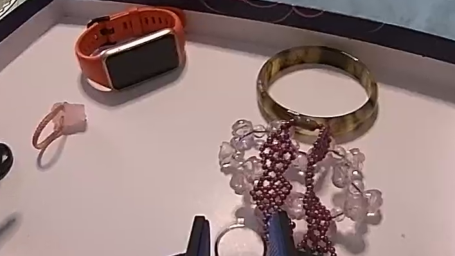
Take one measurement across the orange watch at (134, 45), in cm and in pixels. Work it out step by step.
True size ~ 6.2 cm
Endpoints: (78, 62), (184, 32)
Apparent size = sqrt((184 - 78)**2 + (62 - 32)**2) = 110 px
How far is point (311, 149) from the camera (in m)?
0.159
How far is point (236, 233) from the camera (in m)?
0.150
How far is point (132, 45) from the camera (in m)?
0.200
